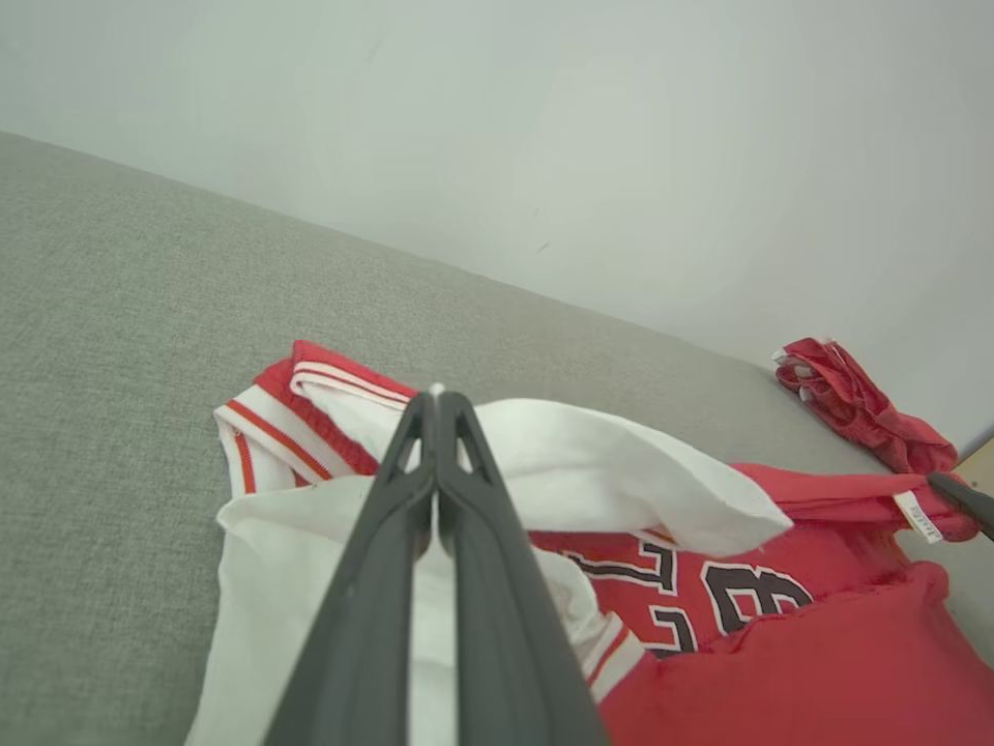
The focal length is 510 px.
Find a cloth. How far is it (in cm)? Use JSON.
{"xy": [821, 371], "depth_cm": 49.2}
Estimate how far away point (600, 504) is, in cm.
15.4
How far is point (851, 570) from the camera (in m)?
0.282
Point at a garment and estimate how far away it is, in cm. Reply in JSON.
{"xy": [788, 643], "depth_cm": 20.8}
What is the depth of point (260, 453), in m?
0.180
